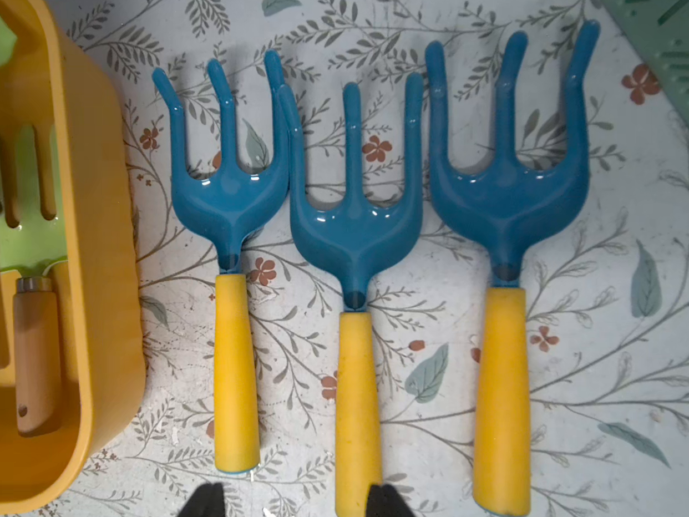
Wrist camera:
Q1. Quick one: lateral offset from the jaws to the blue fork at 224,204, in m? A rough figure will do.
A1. 0.05 metres to the left

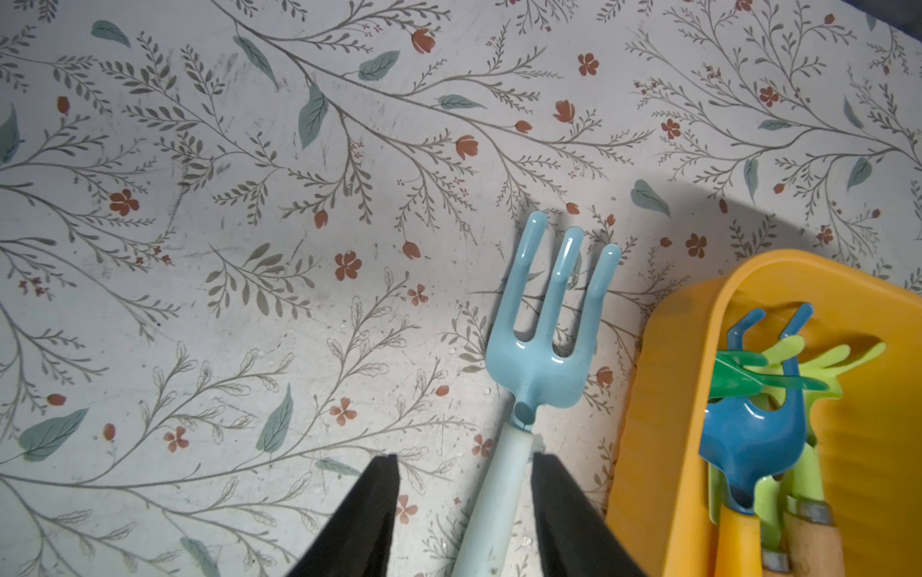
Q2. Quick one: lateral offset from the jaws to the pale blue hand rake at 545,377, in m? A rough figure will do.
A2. 0.05 metres to the right

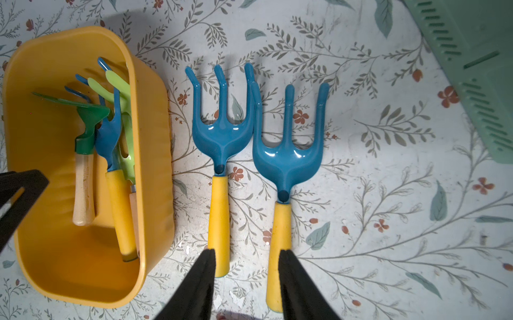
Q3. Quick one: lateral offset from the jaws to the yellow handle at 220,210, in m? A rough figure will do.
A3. 0.03 metres to the left

